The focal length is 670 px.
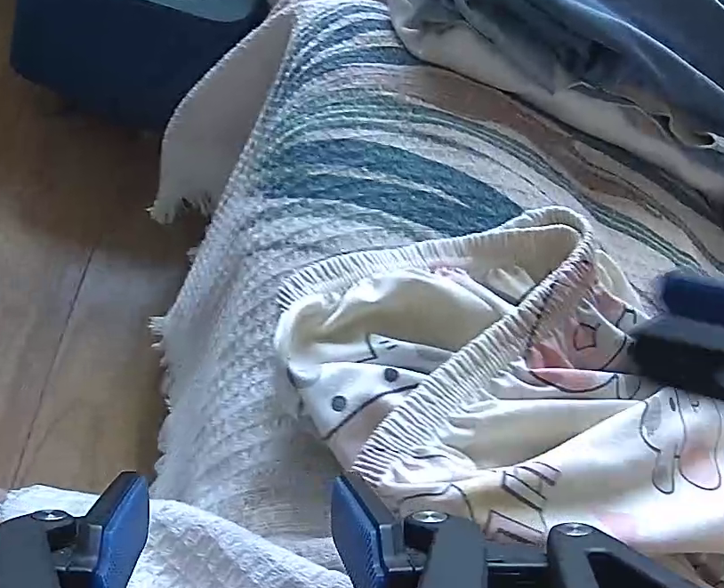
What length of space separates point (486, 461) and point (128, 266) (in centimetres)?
53.2

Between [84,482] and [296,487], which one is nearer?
[296,487]

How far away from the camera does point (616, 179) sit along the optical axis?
0.413 meters

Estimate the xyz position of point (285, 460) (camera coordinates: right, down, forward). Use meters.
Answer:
(-0.029, 0.065, 0.254)

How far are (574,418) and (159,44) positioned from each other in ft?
1.800

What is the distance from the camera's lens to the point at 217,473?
0.886 ft

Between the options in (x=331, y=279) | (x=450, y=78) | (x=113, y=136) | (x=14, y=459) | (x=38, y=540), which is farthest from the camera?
(x=113, y=136)

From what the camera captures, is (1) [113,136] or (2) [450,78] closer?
(2) [450,78]

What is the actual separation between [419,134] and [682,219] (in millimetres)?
219

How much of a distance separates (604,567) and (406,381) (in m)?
0.164

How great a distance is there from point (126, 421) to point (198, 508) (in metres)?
0.353

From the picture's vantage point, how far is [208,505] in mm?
264

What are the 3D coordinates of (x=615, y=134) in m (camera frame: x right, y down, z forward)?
(0.174, -0.107, 0.419)

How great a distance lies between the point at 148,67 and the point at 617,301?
542 millimetres

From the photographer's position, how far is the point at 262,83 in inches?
18.39

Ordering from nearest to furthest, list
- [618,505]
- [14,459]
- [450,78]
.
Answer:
[618,505] < [450,78] < [14,459]

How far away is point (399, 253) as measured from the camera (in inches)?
11.66

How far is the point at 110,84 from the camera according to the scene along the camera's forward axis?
65.9 cm

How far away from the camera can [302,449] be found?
0.254 meters

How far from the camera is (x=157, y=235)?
0.707 meters

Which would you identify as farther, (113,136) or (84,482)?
(113,136)

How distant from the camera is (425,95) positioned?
359 millimetres

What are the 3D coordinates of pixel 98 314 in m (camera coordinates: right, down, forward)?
(-0.263, 0.019, 0.630)
